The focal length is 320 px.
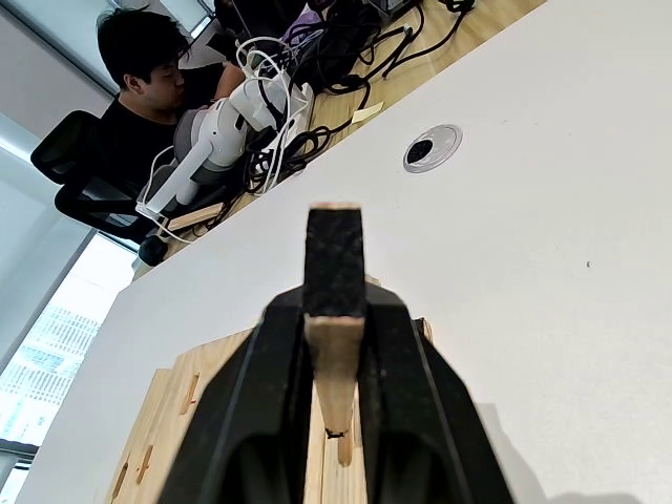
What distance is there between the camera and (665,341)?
0.138 metres

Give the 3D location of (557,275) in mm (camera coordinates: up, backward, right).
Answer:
(-2, -180, 125)

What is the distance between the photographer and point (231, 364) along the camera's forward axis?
66 millimetres

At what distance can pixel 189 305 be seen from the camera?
46.5 cm

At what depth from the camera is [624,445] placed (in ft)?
0.425

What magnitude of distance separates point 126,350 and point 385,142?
511 mm

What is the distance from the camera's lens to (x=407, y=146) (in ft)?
1.092

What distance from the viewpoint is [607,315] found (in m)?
0.156

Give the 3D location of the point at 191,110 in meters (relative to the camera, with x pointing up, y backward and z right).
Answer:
(0.299, -0.592, -0.266)

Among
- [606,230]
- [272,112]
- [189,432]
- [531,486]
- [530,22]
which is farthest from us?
[272,112]

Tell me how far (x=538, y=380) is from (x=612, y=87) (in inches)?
8.39

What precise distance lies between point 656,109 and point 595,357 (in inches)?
6.49

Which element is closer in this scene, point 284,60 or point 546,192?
point 546,192

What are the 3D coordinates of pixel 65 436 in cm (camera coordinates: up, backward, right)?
(-25.8, -49.6, -42.4)

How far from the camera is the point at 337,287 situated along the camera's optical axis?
6.7cm

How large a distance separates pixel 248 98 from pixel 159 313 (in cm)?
39.5

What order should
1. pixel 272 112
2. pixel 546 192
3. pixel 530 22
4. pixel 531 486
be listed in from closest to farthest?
pixel 531 486 → pixel 546 192 → pixel 530 22 → pixel 272 112

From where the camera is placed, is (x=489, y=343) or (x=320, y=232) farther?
(x=489, y=343)

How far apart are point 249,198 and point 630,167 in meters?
0.503

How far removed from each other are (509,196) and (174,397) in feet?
1.115

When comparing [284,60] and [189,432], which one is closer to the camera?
[189,432]

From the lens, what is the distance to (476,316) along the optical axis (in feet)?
0.644

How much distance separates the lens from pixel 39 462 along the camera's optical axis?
51.2cm
